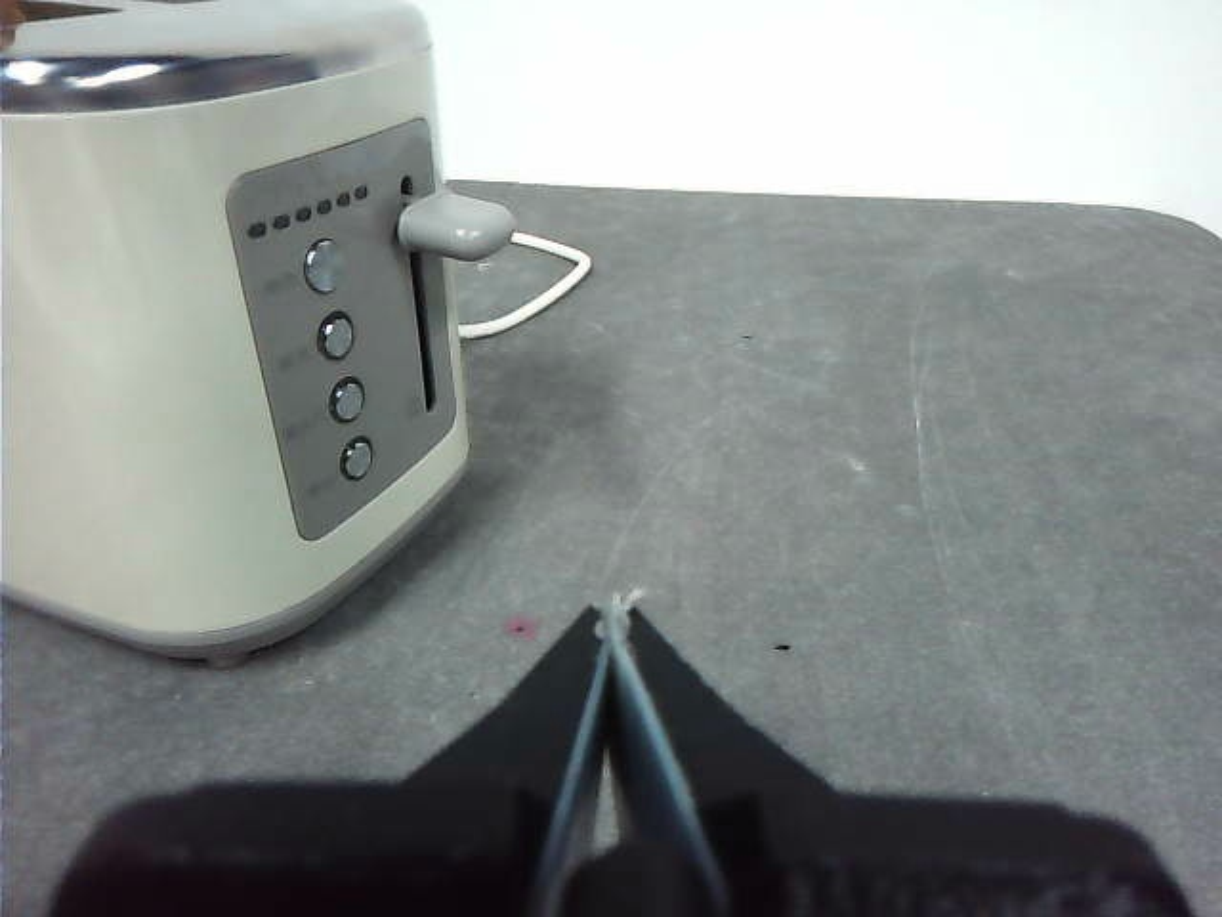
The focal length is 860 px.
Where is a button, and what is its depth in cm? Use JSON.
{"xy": [325, 262], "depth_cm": 23.7}
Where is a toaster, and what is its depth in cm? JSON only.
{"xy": [235, 415], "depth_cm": 22.9}
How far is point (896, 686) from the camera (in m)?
0.283
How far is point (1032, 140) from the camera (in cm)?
69.4
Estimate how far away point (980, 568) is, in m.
0.333
